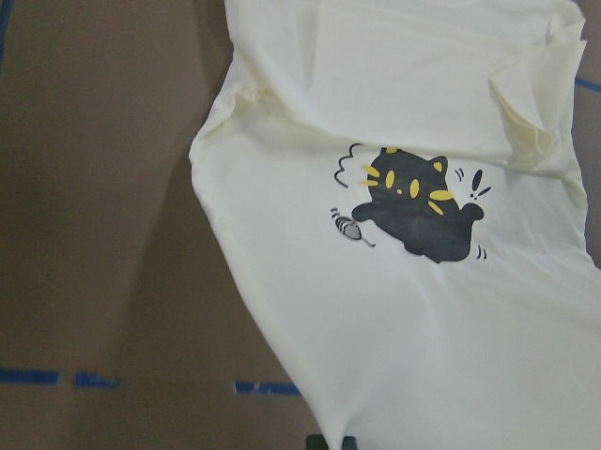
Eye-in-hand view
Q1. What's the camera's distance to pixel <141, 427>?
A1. I'd say 0.366m.

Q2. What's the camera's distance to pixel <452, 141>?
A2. I'd say 0.453m.

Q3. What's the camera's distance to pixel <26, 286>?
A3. I'd say 0.351m.

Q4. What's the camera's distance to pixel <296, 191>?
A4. I'd say 0.385m.

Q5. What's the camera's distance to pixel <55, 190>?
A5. I'd say 0.364m.

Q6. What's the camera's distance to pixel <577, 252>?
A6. I'd say 0.493m.

